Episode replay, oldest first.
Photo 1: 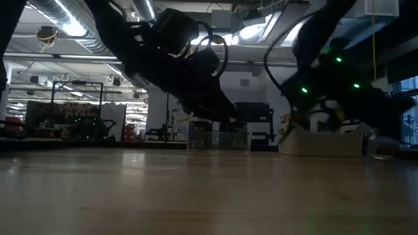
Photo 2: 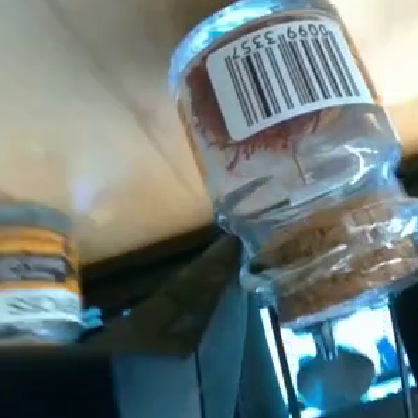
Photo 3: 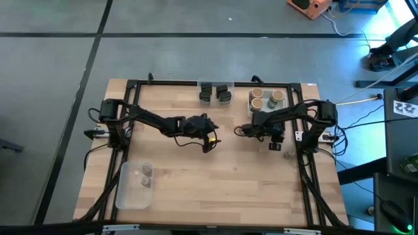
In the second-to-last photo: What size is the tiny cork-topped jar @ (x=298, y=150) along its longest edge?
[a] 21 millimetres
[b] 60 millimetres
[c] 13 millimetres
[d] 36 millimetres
[b]
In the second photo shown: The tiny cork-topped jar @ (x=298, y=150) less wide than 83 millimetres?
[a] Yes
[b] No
[a]
